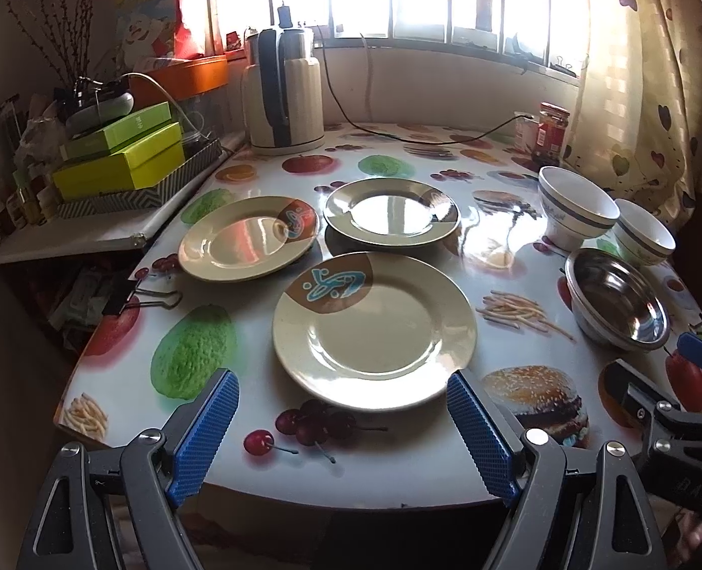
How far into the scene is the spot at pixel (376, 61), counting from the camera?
around 0.591 meters

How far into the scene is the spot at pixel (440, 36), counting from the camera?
around 0.551 meters

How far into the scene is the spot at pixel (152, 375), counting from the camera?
around 0.196 meters

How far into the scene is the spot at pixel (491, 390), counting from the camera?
around 0.187 meters

